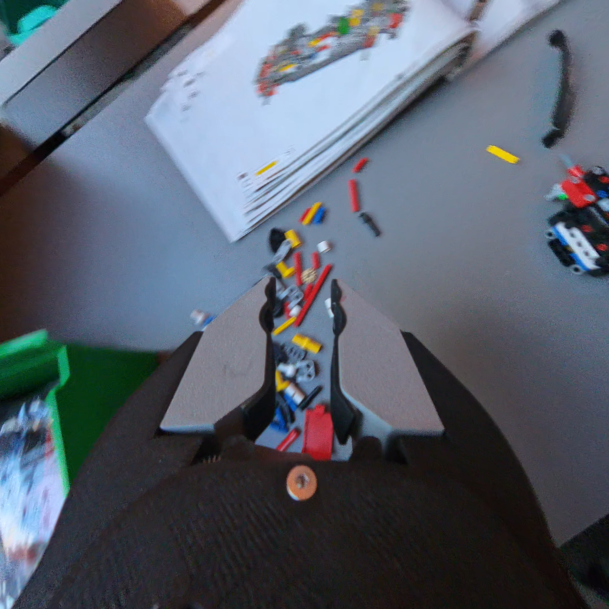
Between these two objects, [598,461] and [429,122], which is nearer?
[598,461]

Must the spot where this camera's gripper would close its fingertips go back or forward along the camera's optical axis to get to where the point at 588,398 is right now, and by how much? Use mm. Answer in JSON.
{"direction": "forward", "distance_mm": 35}

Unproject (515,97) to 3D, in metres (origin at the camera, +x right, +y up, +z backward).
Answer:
(0.185, 0.182, -0.224)

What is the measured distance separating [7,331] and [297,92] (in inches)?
15.49

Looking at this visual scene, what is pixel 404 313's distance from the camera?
216mm

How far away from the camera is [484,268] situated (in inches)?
8.30

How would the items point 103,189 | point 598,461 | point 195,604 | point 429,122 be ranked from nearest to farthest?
point 195,604, point 598,461, point 429,122, point 103,189

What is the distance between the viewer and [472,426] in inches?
2.50

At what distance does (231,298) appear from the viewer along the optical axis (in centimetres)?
24.3

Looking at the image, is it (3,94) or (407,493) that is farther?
(3,94)

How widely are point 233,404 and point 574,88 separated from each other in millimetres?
358

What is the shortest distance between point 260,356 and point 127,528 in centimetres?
4.8

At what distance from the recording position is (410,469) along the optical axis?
0.05 m

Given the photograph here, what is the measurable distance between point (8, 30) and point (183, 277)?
5.513 ft

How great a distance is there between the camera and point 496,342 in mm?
202

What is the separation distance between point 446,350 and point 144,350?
260mm

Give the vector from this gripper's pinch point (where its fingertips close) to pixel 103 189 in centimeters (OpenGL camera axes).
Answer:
(-22.2, 11.2, -13.1)

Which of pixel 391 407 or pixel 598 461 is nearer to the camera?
pixel 391 407

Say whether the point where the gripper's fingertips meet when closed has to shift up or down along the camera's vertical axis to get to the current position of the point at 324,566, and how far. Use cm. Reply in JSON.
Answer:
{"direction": "down", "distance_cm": 5.6}

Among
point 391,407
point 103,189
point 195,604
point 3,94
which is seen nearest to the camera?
point 195,604

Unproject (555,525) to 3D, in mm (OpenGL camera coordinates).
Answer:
(177, -156, -180)

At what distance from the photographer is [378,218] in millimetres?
231

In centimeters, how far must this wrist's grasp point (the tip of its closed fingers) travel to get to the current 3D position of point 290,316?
8.0

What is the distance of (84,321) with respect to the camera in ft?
0.87

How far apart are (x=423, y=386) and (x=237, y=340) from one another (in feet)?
0.20

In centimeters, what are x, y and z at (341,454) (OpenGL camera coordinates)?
(3.0, -12.3, -21.0)

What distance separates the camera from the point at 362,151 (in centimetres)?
24.1
